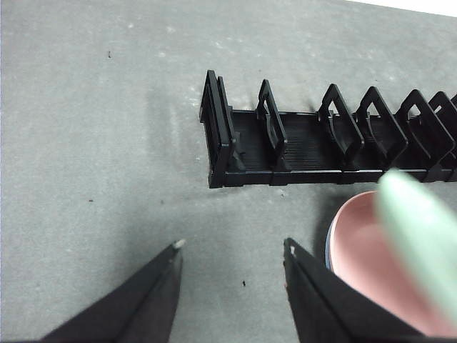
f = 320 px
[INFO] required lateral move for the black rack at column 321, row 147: right
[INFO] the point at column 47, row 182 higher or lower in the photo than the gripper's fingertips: higher
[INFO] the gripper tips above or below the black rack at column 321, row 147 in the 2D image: below
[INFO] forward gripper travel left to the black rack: 32.7 cm
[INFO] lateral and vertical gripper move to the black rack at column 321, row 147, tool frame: 12.0 cm to the right and 5.4 cm down
